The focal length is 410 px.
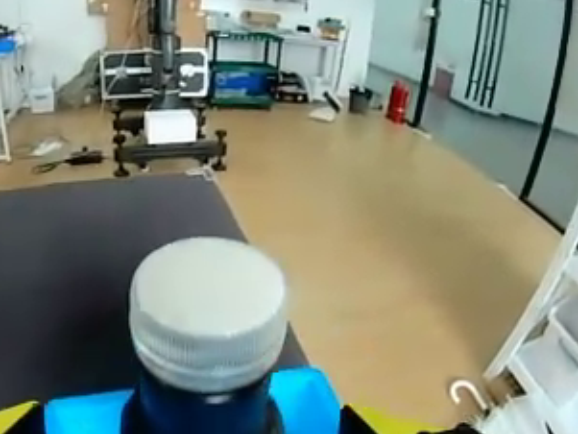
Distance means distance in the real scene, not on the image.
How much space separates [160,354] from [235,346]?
0.057 feet

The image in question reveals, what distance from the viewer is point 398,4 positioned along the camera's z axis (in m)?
4.058

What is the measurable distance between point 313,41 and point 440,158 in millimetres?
1853

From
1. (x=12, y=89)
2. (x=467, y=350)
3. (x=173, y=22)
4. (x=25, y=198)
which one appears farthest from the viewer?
(x=12, y=89)

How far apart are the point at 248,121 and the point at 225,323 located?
3.450m

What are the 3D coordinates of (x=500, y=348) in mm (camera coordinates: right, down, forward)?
(928, 515, 1506)

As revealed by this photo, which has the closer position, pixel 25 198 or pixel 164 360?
pixel 164 360

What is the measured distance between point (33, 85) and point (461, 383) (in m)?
4.193

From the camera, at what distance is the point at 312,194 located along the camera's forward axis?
7.862 feet

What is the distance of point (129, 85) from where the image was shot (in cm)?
317.6

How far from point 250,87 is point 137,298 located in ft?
13.239

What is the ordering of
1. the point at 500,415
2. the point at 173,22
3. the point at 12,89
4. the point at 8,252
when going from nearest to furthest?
the point at 8,252 < the point at 500,415 < the point at 173,22 < the point at 12,89

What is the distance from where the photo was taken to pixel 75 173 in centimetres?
223.9

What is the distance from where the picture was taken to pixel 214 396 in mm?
90

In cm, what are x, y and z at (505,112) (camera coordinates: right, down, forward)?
(192.2, -94.7, 311.5)

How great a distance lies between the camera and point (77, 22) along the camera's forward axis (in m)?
3.270

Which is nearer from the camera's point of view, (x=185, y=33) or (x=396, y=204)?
(x=396, y=204)

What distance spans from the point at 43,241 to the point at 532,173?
3420 mm

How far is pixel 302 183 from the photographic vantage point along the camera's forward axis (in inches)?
98.87

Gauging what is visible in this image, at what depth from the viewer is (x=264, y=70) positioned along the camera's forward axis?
389.1cm

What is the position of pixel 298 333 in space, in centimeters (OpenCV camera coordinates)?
(4.2, 41.9, 144.0)

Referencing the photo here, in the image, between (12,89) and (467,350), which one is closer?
(467,350)

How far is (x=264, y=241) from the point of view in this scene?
1.930m
